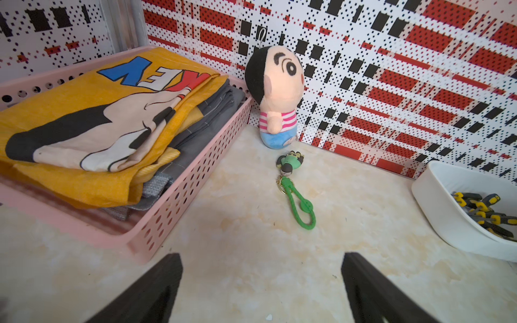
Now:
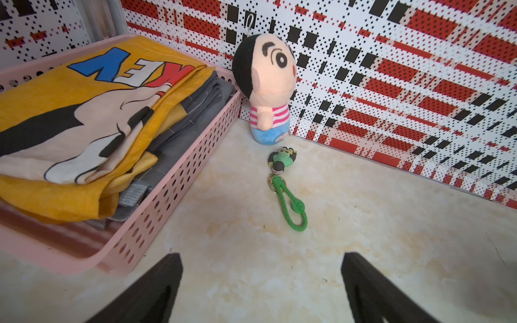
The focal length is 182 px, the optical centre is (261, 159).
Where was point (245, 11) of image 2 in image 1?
[258, 26]
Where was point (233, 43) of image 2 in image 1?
[245, 54]
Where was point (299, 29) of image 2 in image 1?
[306, 42]
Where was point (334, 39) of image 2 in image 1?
[338, 52]
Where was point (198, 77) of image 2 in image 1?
[213, 84]
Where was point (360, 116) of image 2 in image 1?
[364, 124]
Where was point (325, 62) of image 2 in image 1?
[331, 72]
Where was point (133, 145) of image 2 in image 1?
[157, 140]
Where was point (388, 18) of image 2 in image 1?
[389, 33]
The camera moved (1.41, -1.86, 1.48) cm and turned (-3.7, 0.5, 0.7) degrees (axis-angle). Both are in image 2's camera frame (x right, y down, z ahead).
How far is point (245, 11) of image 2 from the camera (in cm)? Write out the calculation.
In image 1: (258, 26)
Lens distortion: small, but non-square pixels can throw off triangulation
Estimated depth ≈ 31.0 cm
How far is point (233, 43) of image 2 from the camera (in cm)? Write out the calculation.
In image 1: (245, 54)
Lens distortion: small, but non-square pixels can throw off triangulation
Estimated depth ≈ 34.8 cm
